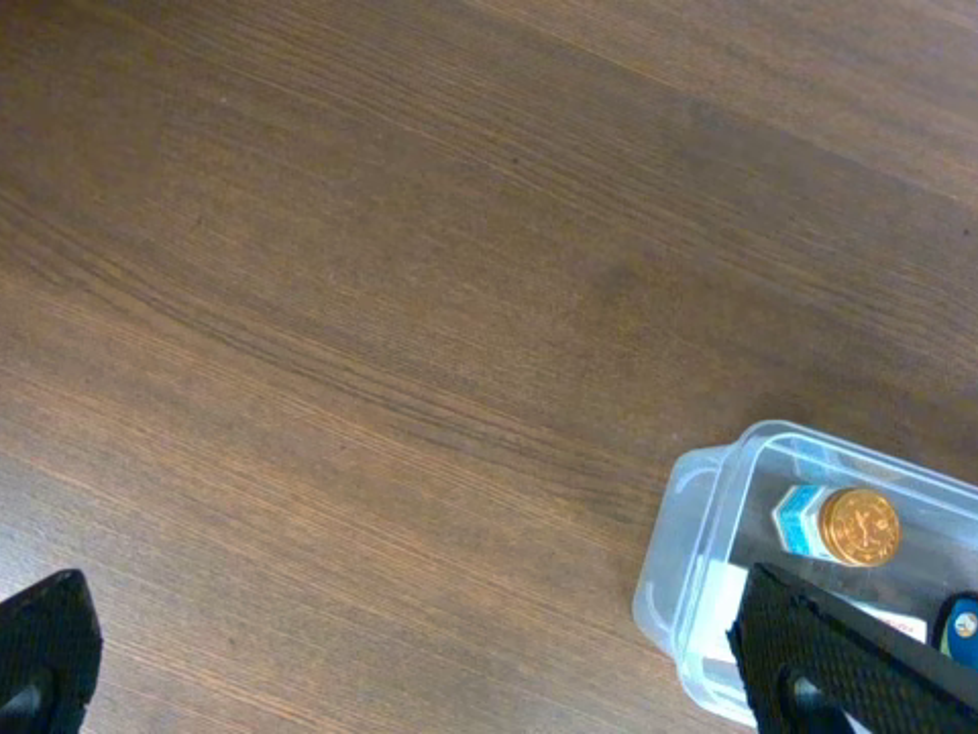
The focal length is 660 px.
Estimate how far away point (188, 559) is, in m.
0.378
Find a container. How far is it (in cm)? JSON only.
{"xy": [703, 561], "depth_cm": 29.5}
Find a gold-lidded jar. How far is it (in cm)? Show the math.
Position in the image: (858, 512)
Endpoints: (820, 527), (899, 527)
Apparent size = 899 − 820 = 79 px
Physical size ≈ 4.2 cm
Depth = focal length × physical size ÷ apparent size = 660 × 4.2 ÷ 79 = 35.1 cm
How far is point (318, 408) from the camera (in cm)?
39.3
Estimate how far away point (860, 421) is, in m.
0.406
